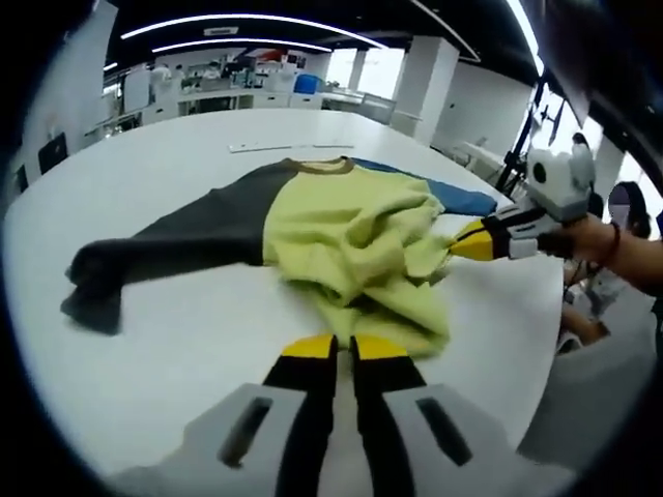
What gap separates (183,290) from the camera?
14.4cm

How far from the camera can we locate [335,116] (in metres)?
0.86

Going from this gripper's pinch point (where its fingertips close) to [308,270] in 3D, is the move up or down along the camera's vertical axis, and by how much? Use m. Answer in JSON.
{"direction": "up", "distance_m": 0.029}

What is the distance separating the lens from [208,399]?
0.09m

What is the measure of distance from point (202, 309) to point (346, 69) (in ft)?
23.19

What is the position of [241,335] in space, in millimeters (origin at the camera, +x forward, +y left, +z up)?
(132, 69, -64)

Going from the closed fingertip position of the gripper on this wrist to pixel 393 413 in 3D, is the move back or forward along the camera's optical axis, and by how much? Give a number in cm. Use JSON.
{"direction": "back", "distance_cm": 7.4}

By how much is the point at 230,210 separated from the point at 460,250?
0.837 ft

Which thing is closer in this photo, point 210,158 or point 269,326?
point 269,326

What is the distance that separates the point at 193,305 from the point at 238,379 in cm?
6.9

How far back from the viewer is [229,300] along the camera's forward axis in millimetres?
150

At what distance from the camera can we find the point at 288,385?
0.218ft

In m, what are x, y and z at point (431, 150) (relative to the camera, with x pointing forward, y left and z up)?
(0.746, -0.352, 0.363)

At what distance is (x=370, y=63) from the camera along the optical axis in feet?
14.75

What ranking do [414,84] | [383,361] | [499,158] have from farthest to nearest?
[414,84]
[499,158]
[383,361]

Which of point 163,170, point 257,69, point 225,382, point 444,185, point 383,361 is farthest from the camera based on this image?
point 257,69

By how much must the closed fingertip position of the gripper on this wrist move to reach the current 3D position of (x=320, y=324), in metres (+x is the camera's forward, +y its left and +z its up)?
(0.028, 0.012, -0.008)

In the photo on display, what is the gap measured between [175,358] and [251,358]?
5.8 centimetres

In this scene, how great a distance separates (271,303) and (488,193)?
648mm

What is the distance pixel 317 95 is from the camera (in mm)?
2073

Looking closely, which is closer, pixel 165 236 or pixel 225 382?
pixel 225 382

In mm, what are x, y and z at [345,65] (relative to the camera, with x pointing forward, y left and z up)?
(4897, -132, 5287)

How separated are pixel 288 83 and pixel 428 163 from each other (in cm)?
220.0

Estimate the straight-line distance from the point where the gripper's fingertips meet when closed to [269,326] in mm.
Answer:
53

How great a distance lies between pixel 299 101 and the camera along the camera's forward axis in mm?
2019

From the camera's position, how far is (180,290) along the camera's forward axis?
142 mm

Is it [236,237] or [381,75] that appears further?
[381,75]
